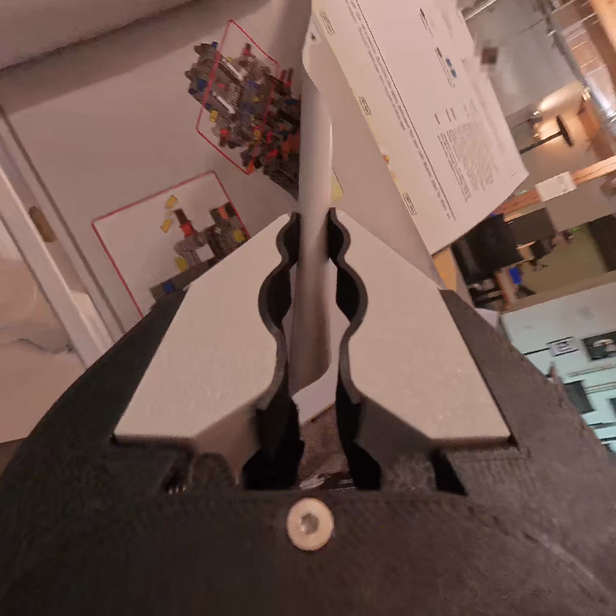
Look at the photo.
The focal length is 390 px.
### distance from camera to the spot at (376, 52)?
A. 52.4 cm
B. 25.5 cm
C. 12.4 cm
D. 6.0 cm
B. 25.5 cm

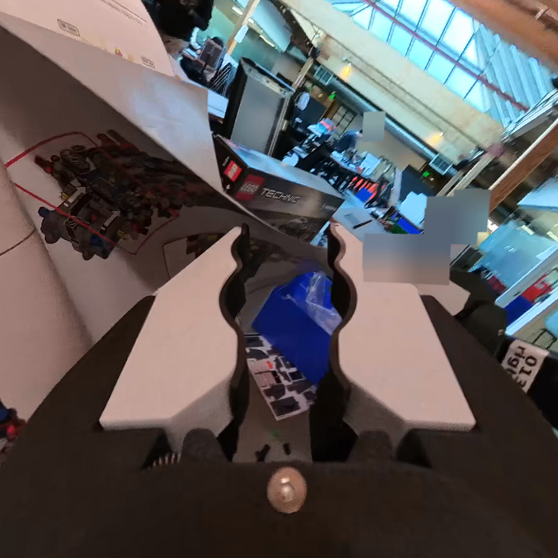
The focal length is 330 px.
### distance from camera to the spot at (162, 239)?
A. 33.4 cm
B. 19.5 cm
B. 19.5 cm

